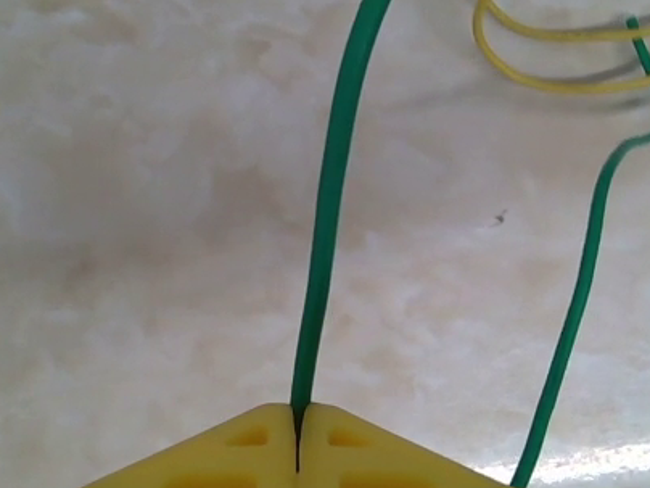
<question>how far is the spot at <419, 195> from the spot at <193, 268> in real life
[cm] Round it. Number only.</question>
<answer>9</answer>
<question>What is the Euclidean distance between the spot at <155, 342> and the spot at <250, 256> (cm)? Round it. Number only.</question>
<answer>5</answer>
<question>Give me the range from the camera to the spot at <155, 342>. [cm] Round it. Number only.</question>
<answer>25</answer>
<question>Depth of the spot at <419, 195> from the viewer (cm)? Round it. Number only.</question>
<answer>23</answer>
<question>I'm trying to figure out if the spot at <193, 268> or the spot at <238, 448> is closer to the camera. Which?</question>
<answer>spot at <238, 448></answer>
